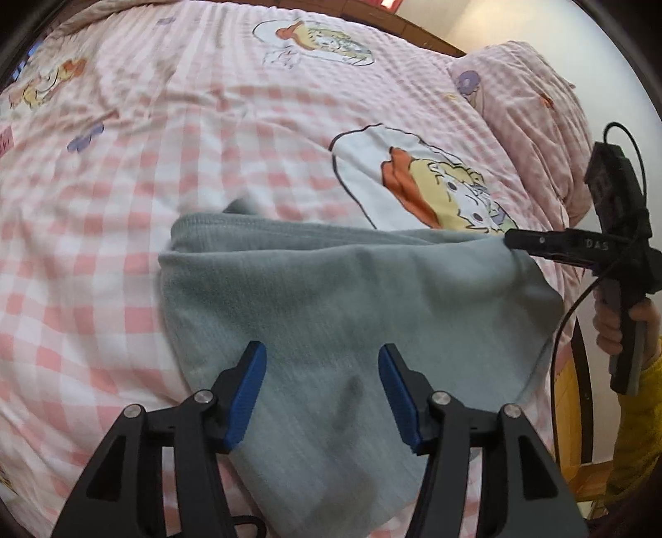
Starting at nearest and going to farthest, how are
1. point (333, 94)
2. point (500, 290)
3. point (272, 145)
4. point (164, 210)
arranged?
point (164, 210) < point (500, 290) < point (272, 145) < point (333, 94)

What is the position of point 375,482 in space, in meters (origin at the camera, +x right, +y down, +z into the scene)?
(0.029, 0.106, 0.102)

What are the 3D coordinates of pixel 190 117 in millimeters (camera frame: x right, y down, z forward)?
(-127, -162, 185)

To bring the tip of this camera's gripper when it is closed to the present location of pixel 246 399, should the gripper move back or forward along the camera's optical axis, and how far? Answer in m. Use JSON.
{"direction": "back", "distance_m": 0.047}

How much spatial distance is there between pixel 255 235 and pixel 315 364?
0.244 ft

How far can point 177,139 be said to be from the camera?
0.562 feet

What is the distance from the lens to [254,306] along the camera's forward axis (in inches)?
4.62

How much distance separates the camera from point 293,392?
0.114 meters

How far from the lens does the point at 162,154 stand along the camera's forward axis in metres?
0.162

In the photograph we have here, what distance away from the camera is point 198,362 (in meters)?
0.104

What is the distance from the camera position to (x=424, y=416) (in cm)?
7.0

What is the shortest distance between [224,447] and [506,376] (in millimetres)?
202

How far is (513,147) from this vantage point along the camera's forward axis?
38.9 centimetres

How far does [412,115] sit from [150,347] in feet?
1.620

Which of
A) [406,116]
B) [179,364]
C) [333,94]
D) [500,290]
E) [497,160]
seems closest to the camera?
[179,364]

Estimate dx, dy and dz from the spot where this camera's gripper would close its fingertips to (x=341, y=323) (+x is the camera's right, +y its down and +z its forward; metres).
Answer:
(0.011, -0.013, 0.000)

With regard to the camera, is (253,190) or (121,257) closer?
(121,257)

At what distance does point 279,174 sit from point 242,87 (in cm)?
16.8

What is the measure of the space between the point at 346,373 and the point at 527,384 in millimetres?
175

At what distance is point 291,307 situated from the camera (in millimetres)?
123

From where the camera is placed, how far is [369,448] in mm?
112

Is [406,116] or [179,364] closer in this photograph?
[179,364]

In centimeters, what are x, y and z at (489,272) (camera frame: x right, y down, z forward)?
(13.3, -0.9, 16.8)

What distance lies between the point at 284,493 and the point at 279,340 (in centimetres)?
7.7

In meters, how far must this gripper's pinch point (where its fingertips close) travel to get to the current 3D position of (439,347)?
0.080

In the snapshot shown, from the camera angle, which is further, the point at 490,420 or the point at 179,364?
the point at 179,364

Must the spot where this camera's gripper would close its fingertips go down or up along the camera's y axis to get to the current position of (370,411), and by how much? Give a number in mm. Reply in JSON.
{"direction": "down", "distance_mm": 34}
